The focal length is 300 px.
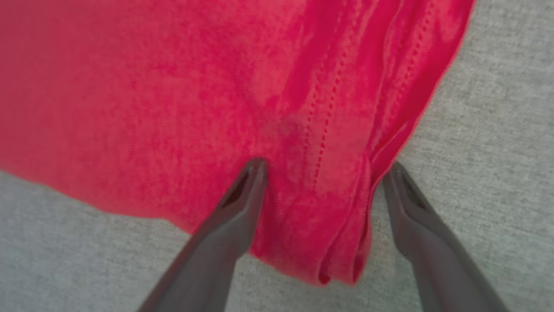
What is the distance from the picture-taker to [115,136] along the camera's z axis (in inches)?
4.44

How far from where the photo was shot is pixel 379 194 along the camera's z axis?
0.311ft

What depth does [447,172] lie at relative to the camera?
88mm

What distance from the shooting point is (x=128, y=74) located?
0.354 feet

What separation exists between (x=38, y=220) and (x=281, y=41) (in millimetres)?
127

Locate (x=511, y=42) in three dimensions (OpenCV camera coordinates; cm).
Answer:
(6.9, -3.3, 7.7)

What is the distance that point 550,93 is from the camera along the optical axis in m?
0.077

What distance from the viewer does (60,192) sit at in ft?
0.417

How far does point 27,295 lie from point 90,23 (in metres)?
0.129

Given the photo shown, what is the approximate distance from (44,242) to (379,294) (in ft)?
0.457

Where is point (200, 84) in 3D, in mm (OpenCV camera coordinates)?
(-26, -24, 102)

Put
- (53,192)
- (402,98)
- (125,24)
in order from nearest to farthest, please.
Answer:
(402,98)
(125,24)
(53,192)

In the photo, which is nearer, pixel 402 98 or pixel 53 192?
pixel 402 98

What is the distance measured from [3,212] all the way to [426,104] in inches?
7.00

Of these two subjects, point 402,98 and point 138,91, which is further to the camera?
point 138,91

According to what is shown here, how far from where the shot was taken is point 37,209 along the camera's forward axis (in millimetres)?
133

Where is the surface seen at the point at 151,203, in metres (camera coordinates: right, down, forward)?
(-0.046, 0.017, 0.114)

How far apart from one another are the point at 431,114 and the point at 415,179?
21 millimetres

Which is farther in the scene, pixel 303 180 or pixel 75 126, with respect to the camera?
pixel 75 126

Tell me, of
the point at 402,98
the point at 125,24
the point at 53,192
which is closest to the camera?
the point at 402,98

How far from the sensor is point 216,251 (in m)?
0.074

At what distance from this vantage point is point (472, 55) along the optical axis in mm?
80
